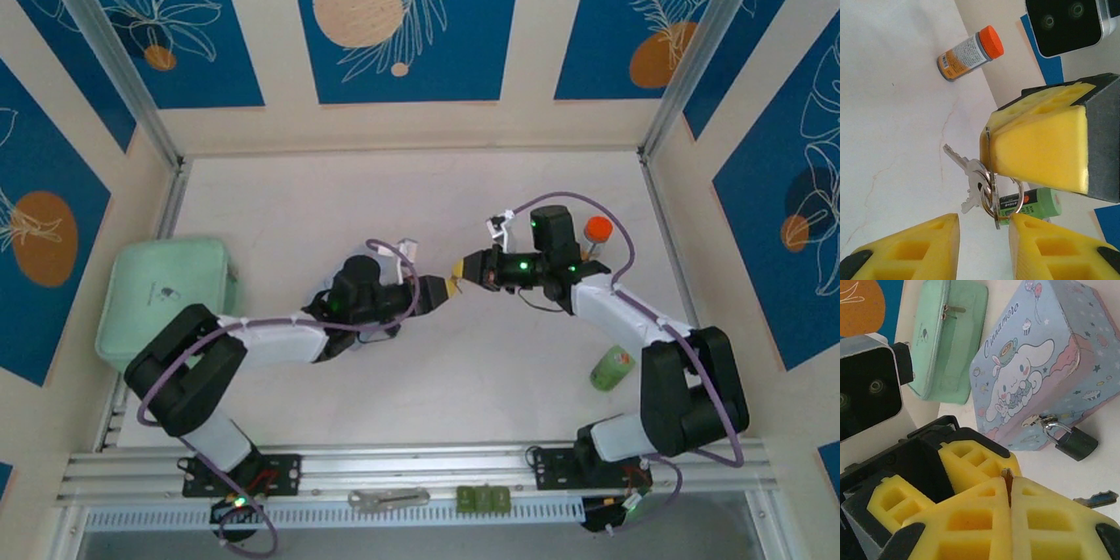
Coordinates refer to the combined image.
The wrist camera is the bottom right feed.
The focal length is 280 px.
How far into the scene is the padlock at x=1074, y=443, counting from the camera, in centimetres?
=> about 26.1 cm
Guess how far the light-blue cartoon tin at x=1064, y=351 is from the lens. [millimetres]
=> about 212 mm
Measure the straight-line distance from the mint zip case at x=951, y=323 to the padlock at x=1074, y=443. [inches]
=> about 13.3 in
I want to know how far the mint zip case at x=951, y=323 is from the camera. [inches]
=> about 19.7 in
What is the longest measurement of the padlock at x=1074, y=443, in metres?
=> about 0.051 m
